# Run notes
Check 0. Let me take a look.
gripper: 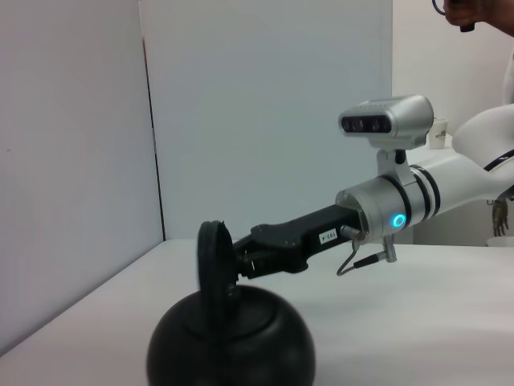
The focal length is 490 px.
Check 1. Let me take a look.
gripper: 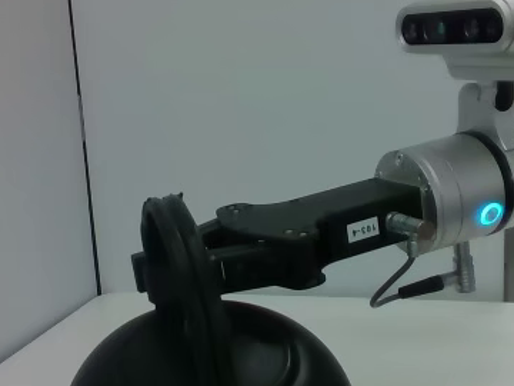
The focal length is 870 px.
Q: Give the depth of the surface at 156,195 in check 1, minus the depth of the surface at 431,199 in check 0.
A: 411 millimetres.
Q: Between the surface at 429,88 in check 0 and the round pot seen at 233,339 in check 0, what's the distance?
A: About 2250 millimetres.
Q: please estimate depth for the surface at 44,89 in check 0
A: About 600 millimetres.
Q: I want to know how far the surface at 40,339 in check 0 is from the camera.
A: About 557 millimetres.
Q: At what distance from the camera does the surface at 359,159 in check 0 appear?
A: About 783 millimetres.
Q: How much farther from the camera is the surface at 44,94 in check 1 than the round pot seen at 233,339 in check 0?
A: 466 millimetres.
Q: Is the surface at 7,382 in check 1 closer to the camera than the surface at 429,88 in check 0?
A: Yes.
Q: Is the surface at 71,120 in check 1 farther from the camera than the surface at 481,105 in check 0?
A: No.
